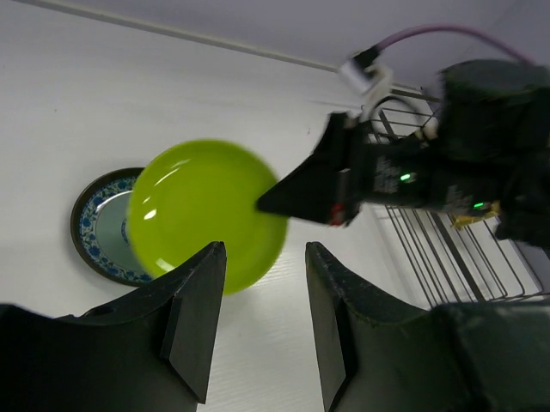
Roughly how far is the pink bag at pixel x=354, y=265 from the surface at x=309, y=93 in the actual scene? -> I can't see the pink bag here.
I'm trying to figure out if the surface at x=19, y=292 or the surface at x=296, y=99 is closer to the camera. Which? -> The surface at x=19, y=292.
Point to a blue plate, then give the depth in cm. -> x=94, y=230, 34.9 cm
